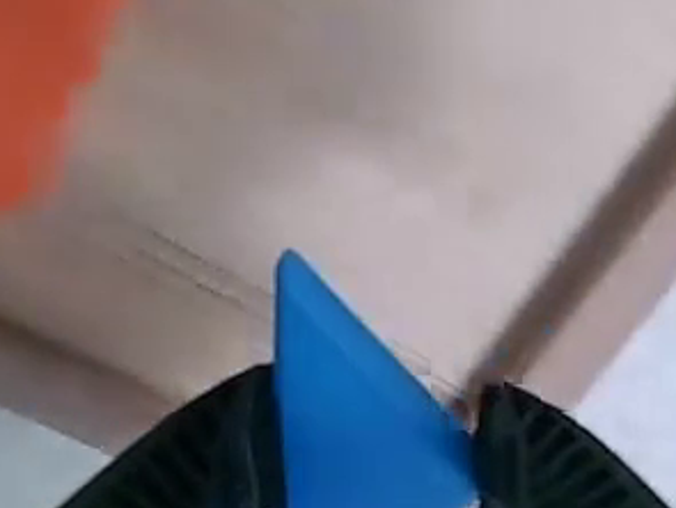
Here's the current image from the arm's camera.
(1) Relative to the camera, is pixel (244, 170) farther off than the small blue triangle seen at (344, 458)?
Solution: yes
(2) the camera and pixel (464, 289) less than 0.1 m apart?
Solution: no
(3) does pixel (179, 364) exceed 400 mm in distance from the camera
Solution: no
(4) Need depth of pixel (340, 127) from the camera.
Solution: Its depth is about 14.9 cm.
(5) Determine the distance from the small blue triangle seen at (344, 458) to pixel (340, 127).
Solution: Best guess: 5.1 cm.
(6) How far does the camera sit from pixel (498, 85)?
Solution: I'd say 14.5 cm.
